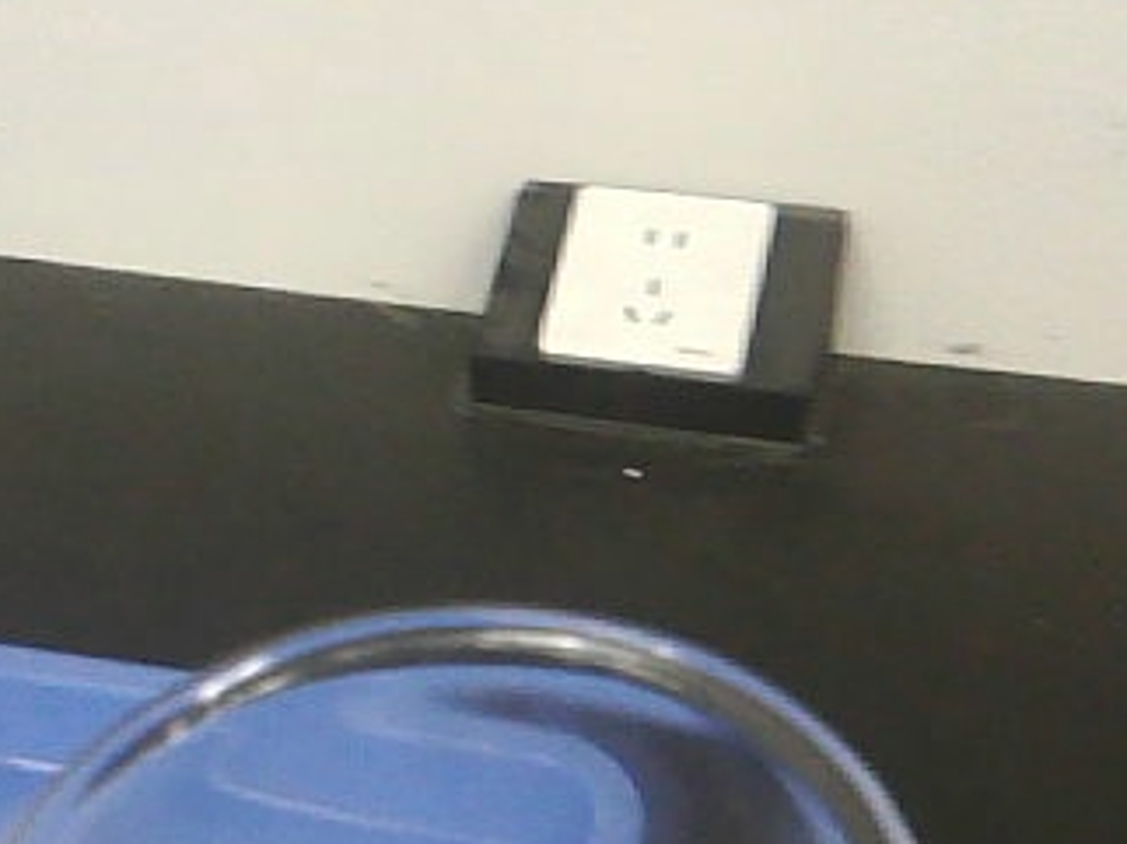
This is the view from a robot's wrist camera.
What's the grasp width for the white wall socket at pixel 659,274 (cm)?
8.9 cm
